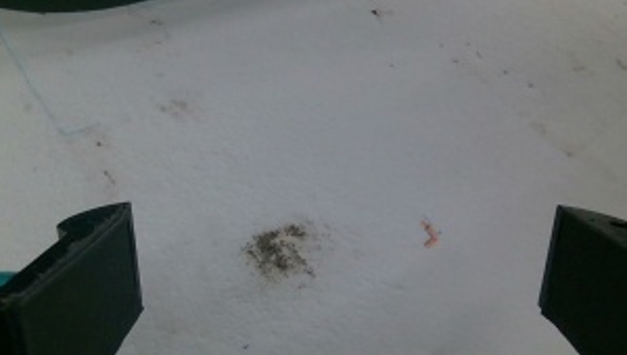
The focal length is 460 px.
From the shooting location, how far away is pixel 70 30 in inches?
7.74

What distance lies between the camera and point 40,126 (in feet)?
0.535

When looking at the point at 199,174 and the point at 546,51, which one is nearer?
the point at 199,174

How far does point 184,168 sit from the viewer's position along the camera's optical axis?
0.540 ft

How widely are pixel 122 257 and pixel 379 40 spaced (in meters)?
0.190

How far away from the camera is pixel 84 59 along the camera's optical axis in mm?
188

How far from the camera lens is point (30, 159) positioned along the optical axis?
0.153m

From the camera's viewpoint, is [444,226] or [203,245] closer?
[203,245]

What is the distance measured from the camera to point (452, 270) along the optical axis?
0.531 feet

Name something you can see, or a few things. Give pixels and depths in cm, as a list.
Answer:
- white mat [354, 107]: 20.3 cm

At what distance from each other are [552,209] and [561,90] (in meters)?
0.085

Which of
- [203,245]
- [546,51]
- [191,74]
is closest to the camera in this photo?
[203,245]

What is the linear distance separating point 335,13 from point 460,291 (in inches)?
6.27

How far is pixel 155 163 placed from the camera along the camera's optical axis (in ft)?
0.536

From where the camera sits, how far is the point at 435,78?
228 mm

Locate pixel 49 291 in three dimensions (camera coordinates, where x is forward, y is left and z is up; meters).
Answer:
(0.061, 0.037, -0.016)

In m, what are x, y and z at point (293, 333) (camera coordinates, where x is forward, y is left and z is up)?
(0.136, 0.006, -0.048)
